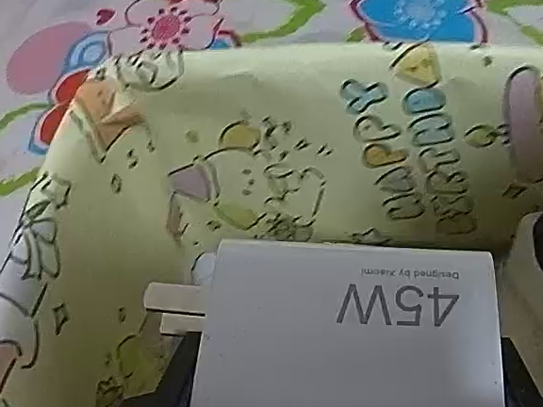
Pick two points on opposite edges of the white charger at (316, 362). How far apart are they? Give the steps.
True size ~ 5.4 cm
Edge pixels: (197, 360), (502, 367)
Size in the image = sqrt((502 - 197)**2 + (367 - 360)**2) = 305 px
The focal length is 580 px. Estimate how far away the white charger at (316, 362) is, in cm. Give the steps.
Distance from the camera = focal length * true size / size in the image = 580 * 5.4 / 305 = 10.3 cm
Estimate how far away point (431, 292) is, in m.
0.108
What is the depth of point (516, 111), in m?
0.154
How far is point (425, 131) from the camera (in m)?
0.160
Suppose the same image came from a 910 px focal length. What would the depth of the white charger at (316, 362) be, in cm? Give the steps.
Distance from the camera = focal length * true size / size in the image = 910 * 5.4 / 305 = 16.1 cm
